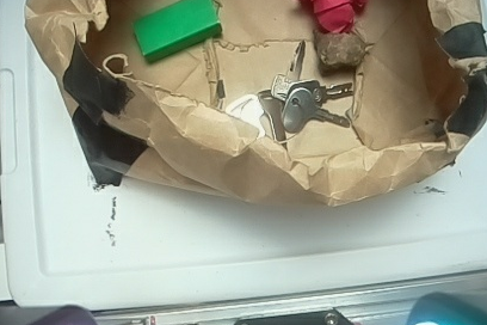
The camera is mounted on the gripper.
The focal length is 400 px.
In the real world, how long is the green block seen at (176, 26)?
Options: 9.3 centimetres | 14.2 centimetres | 6.1 centimetres
6.1 centimetres
Would you say the green block seen at (176, 26) is wider than 6 centimetres?
Options: No | Yes
No
The green block seen at (176, 26) — depth?
Options: 62.1 centimetres | 133.8 centimetres | 28.8 centimetres | 13.4 centimetres
28.8 centimetres
